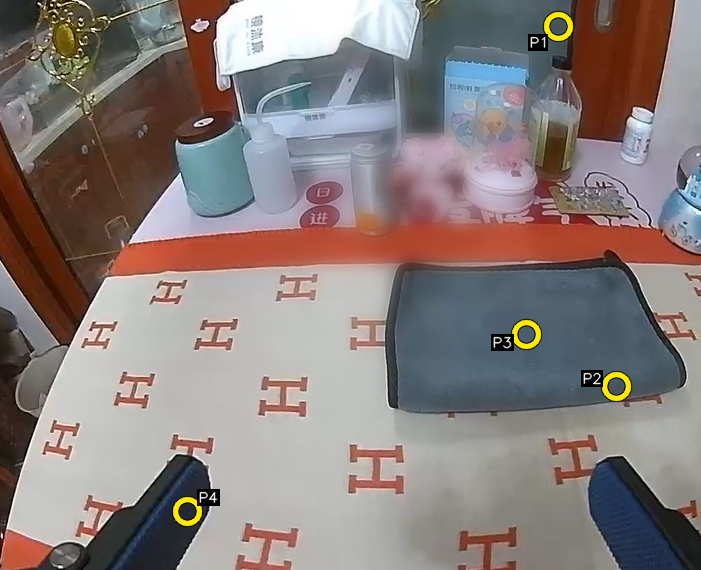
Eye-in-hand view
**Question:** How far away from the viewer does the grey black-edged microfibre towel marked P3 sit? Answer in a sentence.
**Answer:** The distance between the camera and the grey black-edged microfibre towel marked P3 comes out to 42.6cm.

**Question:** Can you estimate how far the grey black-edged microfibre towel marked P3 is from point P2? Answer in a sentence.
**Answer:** The actual distance between point P2 and the grey black-edged microfibre towel marked P3 is close to 10.6cm.

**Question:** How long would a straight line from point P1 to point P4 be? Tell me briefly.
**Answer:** Straight-line distance, point P1 to point P4: 88.3cm.

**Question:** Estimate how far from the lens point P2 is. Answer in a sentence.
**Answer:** Point P2 sits 36.0cm from the camera.

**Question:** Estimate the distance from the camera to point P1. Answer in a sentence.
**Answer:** The picture puts point P1 at a depth of 66.7cm.

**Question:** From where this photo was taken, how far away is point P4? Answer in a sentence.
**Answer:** Seen from the camera, point P4 lies at a depth of 9.6cm.

